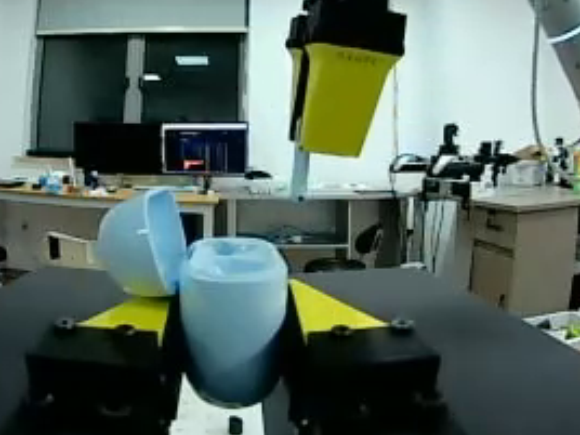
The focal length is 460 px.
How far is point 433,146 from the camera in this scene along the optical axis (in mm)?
3100

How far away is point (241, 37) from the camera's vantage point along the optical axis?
2.992 metres

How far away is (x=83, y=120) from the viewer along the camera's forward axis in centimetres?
294.0

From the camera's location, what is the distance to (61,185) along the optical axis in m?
2.308

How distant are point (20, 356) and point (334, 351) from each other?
0.415 meters

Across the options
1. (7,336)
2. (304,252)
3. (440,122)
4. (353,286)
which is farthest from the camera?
(440,122)

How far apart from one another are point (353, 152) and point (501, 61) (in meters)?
3.426

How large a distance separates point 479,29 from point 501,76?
0.386 m

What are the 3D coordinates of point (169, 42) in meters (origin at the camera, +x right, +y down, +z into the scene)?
(-0.845, -1.227, 2.965)

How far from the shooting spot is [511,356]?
42.0 cm

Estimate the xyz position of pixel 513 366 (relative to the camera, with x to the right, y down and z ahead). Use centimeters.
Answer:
(21.9, 15.6, 39.4)

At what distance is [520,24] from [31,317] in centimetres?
362.2

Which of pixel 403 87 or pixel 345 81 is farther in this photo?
pixel 403 87

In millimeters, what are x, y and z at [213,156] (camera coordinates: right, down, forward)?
(-475, -372, 2778)

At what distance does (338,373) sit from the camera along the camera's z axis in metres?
0.078

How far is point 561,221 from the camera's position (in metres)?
1.767

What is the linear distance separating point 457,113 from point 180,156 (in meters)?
1.917

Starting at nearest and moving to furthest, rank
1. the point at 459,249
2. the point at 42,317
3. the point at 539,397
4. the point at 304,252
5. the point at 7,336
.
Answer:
the point at 539,397, the point at 7,336, the point at 42,317, the point at 459,249, the point at 304,252

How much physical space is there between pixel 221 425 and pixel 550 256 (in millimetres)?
1876

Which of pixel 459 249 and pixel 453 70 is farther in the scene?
pixel 453 70

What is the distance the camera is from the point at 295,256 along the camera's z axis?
2.780m

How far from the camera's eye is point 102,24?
9.295 ft
